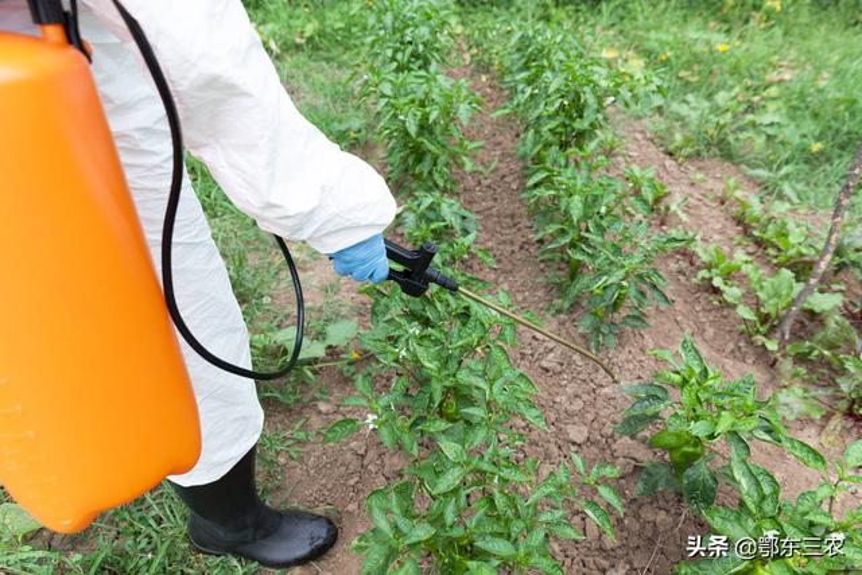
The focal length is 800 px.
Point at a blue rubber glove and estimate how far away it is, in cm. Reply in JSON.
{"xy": [362, 260], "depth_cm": 141.2}
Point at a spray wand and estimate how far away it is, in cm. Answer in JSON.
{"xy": [428, 275], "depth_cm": 156.9}
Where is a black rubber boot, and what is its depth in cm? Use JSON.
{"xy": [252, 521], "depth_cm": 172.8}
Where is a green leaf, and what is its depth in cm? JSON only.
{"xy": [746, 484], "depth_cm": 149.3}
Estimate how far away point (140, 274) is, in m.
1.104
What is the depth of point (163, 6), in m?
1.085
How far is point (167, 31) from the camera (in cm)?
109.5
